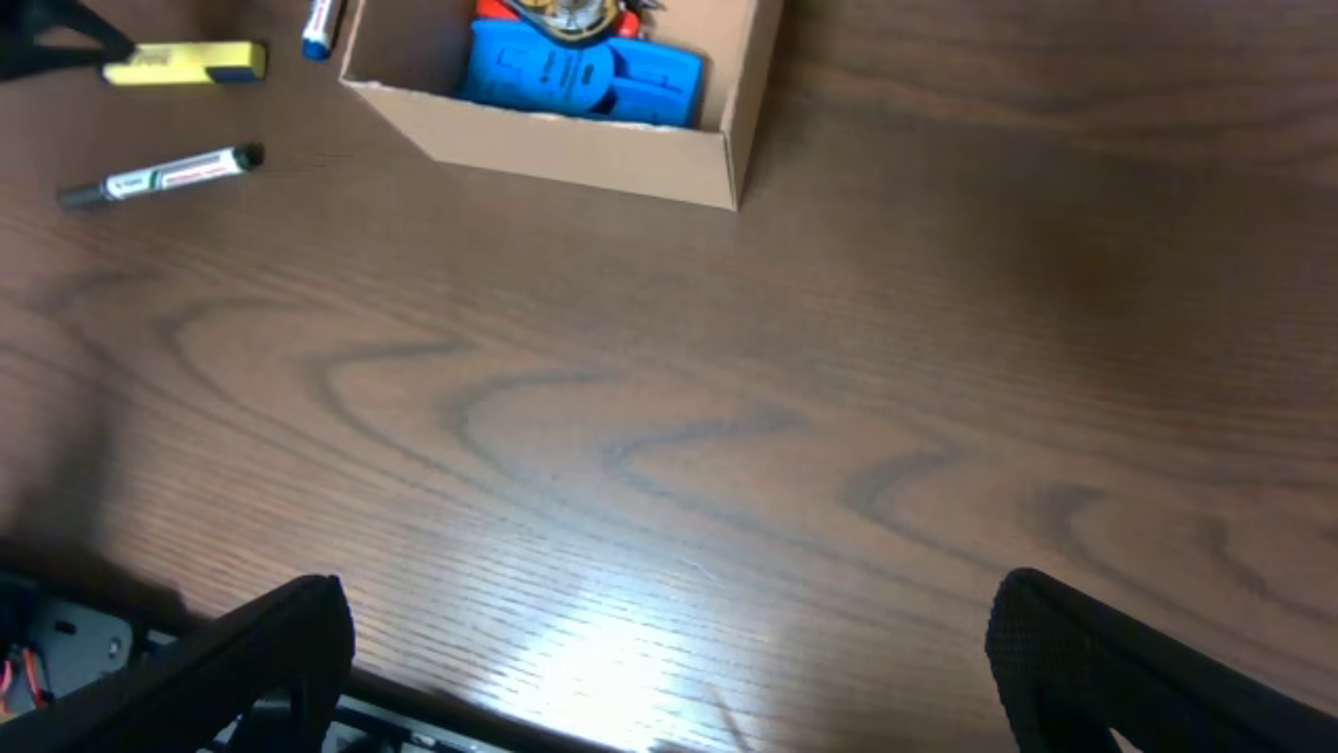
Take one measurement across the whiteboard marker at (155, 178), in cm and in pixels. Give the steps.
Actual size ~ 14.0 cm
Edges: (60, 200), (262, 155)
Size in pixels = sqrt((262 - 60)**2 + (200 - 155)**2) = 207 px
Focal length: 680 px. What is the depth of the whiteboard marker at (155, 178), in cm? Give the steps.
Depth = focal length * actual size / size in pixels = 680 * 14.0 / 207 = 46.0 cm
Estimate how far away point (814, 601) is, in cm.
36.1
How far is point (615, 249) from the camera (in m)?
0.40
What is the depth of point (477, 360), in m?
0.40
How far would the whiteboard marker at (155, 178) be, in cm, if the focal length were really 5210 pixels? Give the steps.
Depth = focal length * actual size / size in pixels = 5210 * 14.0 / 207 = 352.4 cm
